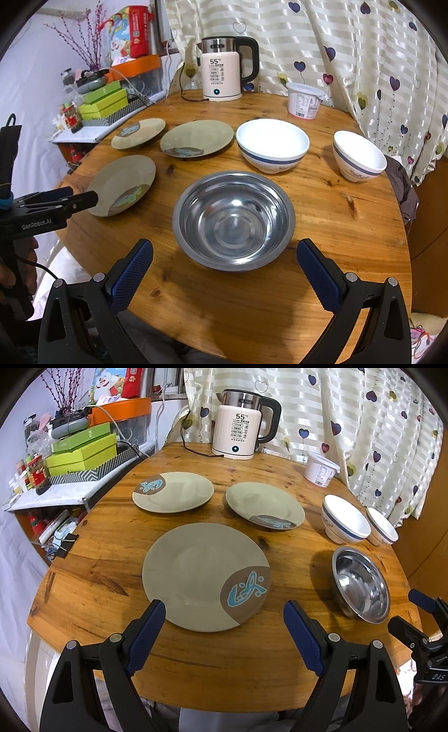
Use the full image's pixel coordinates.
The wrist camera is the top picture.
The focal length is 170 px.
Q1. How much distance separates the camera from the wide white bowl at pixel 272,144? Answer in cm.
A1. ~27.4 centimeters.

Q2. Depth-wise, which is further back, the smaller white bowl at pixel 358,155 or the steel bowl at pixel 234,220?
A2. The smaller white bowl.

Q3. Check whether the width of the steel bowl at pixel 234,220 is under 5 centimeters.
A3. No.

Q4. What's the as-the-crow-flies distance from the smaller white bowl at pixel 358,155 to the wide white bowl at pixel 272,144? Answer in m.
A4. ~0.178 meters.

